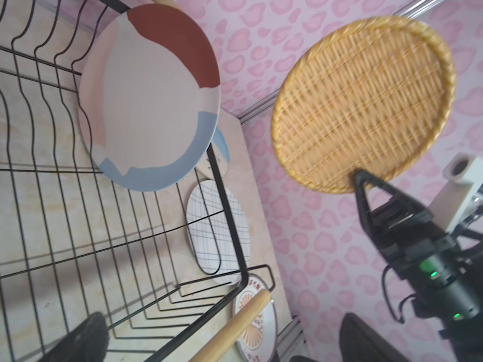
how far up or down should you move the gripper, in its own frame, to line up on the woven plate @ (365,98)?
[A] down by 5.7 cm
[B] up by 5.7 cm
B
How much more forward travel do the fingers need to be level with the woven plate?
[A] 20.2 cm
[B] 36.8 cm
A
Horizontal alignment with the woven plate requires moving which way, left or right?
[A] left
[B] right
B
